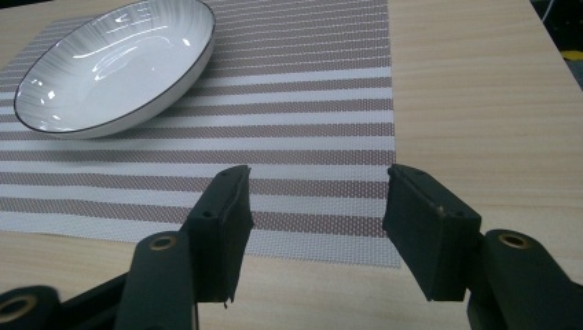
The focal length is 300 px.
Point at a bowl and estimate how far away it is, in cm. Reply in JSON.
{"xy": [109, 65], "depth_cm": 30.2}
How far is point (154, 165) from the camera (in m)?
0.22
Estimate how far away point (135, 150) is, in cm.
23.2
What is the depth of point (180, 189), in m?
0.20
